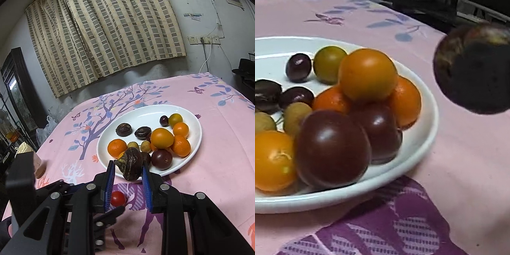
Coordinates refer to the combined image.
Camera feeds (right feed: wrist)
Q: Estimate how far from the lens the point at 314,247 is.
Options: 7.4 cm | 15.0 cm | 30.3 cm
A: 15.0 cm
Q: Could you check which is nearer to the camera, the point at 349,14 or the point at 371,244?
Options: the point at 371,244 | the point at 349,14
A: the point at 371,244
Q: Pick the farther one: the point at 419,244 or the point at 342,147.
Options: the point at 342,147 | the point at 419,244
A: the point at 419,244
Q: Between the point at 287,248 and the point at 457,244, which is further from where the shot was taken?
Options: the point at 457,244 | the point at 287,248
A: the point at 457,244
